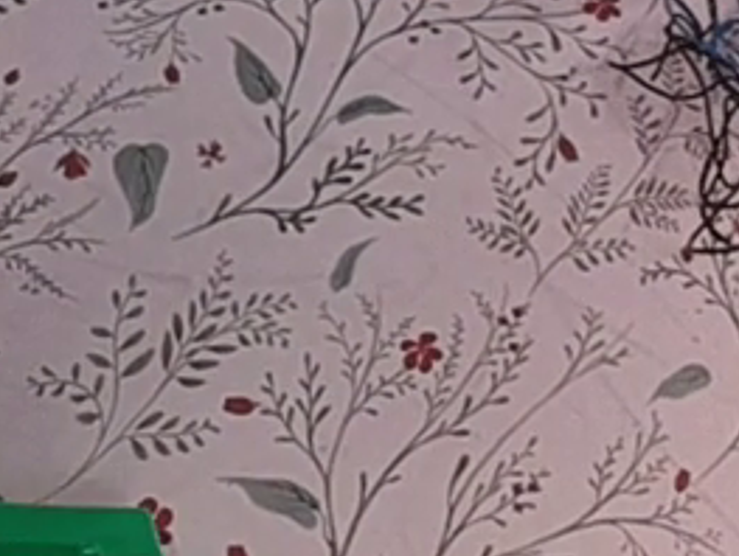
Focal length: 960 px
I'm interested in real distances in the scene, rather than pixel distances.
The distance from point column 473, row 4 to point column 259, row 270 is 15.0 centimetres.
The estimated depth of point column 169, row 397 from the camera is 29.9 centimetres.
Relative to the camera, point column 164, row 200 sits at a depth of 32.6 centimetres.
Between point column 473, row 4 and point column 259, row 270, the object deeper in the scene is point column 473, row 4.
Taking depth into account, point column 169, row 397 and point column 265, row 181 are 8.5 centimetres apart.
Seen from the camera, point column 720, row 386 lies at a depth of 32.8 centimetres.
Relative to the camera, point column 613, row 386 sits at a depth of 32.2 centimetres.
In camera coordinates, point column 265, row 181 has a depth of 33.5 centimetres.
